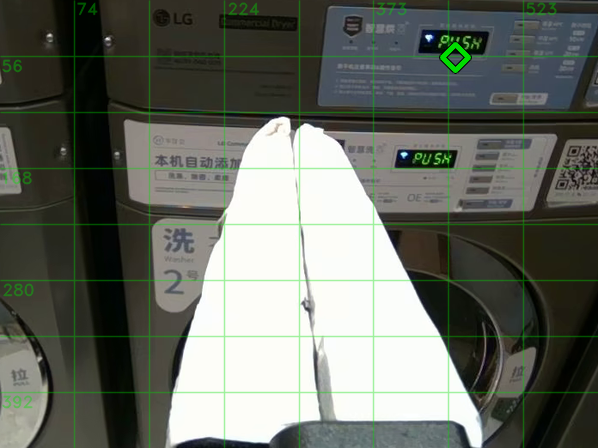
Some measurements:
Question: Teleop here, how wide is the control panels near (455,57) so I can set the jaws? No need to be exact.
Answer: Close to 0.10 m.

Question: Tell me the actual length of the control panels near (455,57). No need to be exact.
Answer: Approximately 0.28 m.

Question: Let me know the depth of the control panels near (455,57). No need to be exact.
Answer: That's 0.57 m.

